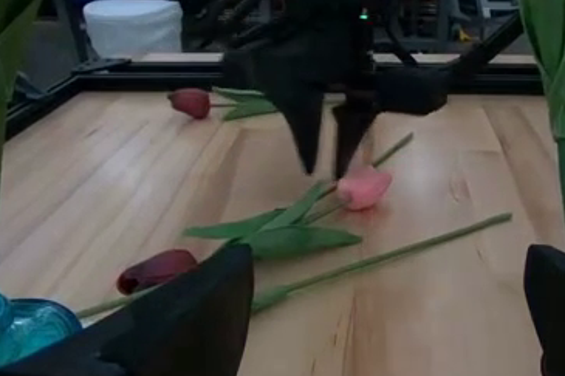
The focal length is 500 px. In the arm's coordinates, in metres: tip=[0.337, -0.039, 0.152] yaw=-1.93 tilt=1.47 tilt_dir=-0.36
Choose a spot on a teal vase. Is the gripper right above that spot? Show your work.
Teal vase: pixel (30, 324)
Spot straight below the gripper: below the picture
Gap right in the picture ≈ -0.134 m
Gap up in the picture ≈ 0.059 m
Picture right, in the arm's axes = (cos(yaw), sin(yaw)) = (cos(-1.93), sin(-1.93)) = (-0.352, -0.936)
Picture up, in the arm's axes = (-sin(yaw), cos(yaw)) = (0.936, -0.352)
Move = gap right * picture right + gap up * picture up = -0.134 * (-0.352, -0.936) + 0.059 * (0.936, -0.352) = (0.102, 0.105) m
New position = tip + move = (0.337, -0.039) + (0.102, 0.105) = (0.439, 0.066) m
Length of the move = sqrt(0.102^2 + 0.105^2) = 0.146 m
Lined up (within 0.02 m)? 0.146 >= 0.02, so no
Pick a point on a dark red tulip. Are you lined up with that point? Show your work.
Dark red tulip: pixel (136, 279)
Spot straight below the gripper: below the picture
Gap right in the picture ≈ -0.143 m
Gap up in the picture ≈ 0.163 m
Picture right, in the arm's axes = (cos(yaw), sin(yaw)) = (cos(-1.93), sin(-1.93)) = (-0.352, -0.936)
Picture up, in the arm's axes = (-sin(yaw), cos(yaw)) = (0.936, -0.352)
Move = gap right * picture right + gap up * picture up = -0.143 * (-0.352, -0.936) + 0.163 * (0.936, -0.352) = (0.203, 0.076) m
New position = tip + move = (0.337, -0.039) + (0.203, 0.076) = (0.540, 0.037) m
Length of the move = sqrt(0.203^2 + 0.076^2) = 0.217 m
Lined up (within 0.02 m)? 0.217 >= 0.02, so no
